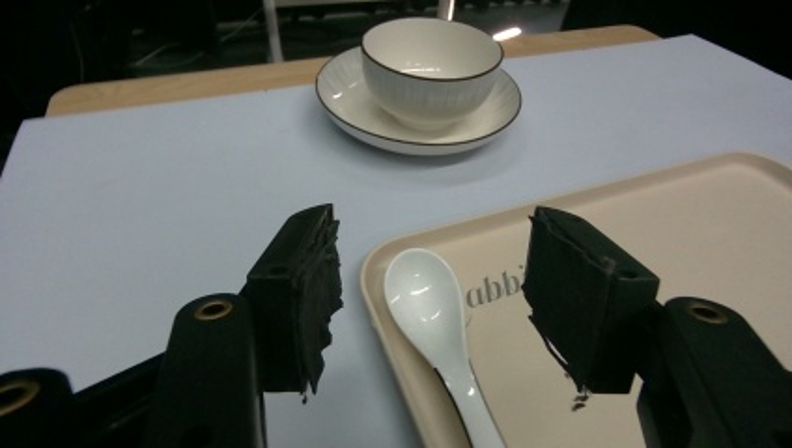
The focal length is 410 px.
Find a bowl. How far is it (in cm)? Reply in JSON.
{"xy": [432, 58], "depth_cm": 36.9}
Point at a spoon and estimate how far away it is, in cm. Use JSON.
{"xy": [421, 286], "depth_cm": 22.7}
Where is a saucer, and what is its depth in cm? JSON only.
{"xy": [355, 112], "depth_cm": 36.1}
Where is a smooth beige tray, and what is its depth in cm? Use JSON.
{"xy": [697, 217], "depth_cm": 30.7}
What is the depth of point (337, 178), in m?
0.315
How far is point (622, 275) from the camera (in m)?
0.073
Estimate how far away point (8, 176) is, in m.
0.294
